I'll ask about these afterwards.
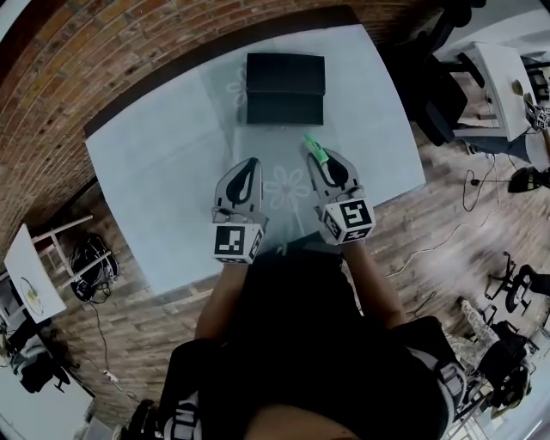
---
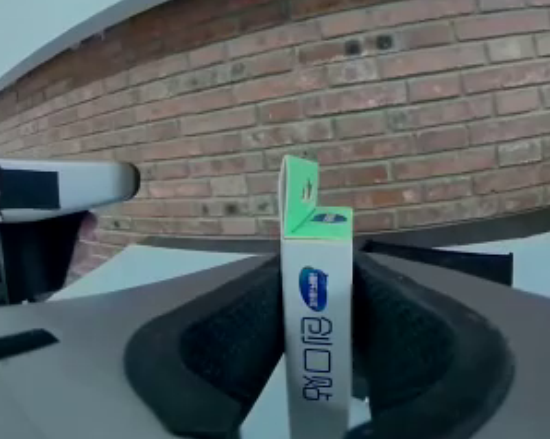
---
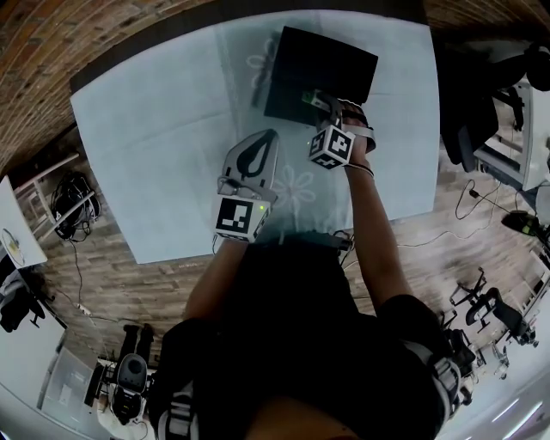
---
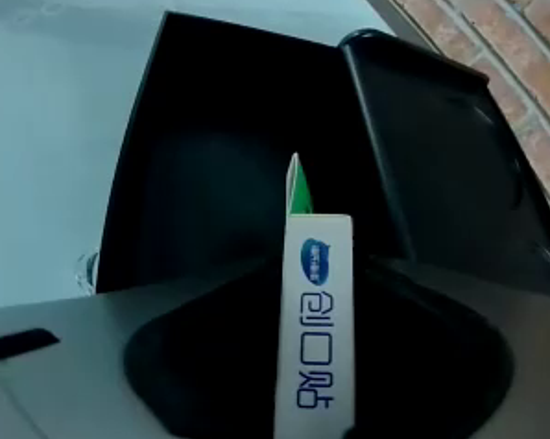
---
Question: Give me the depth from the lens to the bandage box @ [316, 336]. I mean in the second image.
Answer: ~104 mm

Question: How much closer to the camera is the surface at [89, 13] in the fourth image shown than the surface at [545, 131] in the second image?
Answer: 253 mm

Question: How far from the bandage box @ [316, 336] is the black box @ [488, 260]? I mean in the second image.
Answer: ~375 mm

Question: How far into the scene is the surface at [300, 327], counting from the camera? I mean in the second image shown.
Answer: ~105 mm

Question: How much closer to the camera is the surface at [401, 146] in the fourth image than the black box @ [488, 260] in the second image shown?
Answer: 225 mm

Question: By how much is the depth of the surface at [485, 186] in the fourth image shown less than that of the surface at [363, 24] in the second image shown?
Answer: 331 mm

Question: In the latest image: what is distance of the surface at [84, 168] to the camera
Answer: ~141 mm

